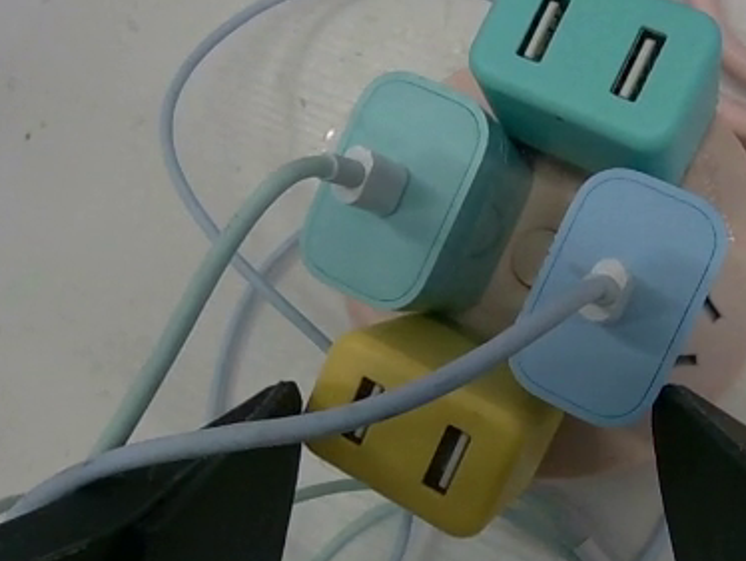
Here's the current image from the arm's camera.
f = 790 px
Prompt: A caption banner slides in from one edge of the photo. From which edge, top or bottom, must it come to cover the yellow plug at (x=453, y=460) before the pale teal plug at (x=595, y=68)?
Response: bottom

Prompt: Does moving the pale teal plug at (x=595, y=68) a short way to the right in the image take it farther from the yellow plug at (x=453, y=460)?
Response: yes

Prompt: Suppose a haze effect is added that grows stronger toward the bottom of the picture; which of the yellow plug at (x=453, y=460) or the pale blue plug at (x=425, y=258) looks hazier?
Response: the yellow plug

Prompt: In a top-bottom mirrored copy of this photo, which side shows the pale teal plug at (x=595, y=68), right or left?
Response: right

